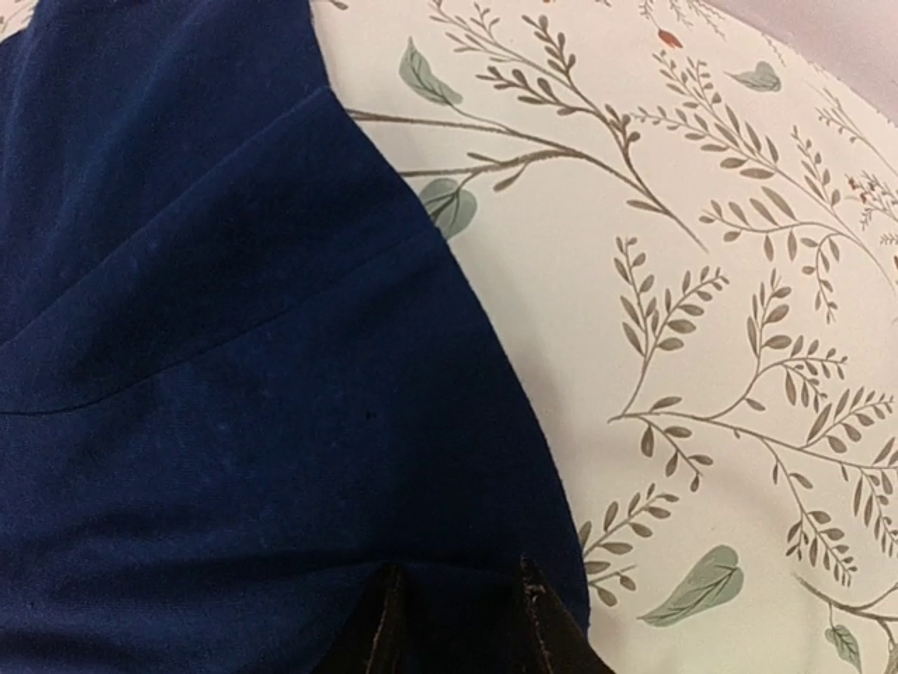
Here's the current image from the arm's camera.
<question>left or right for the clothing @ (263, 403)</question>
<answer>left</answer>
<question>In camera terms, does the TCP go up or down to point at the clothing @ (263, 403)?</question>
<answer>up</answer>
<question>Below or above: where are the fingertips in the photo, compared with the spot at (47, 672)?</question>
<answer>above</answer>
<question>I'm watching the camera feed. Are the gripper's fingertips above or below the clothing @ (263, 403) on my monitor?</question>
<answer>below</answer>
